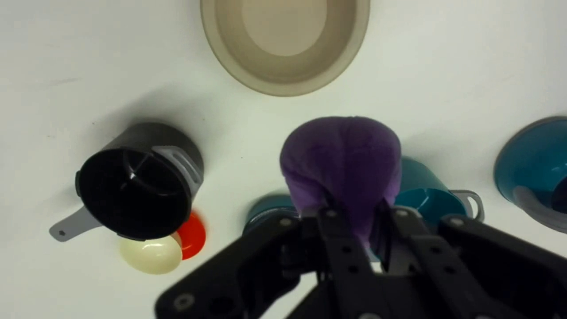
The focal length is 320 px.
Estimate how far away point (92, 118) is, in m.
0.383
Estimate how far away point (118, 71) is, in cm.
35.9
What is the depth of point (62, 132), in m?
0.390
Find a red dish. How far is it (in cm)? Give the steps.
Location: (194, 235)
Endpoints: (180, 237), (206, 232)
Apparent span = sqrt((206 - 180)^2 + (237 - 232)^2) = 26 px
Actual span ≈ 3.5 cm
Depth = focal length * actual span / apparent span = 320 * 3.5 / 26 = 43.1 cm
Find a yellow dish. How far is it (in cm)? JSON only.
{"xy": [152, 256], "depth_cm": 43.6}
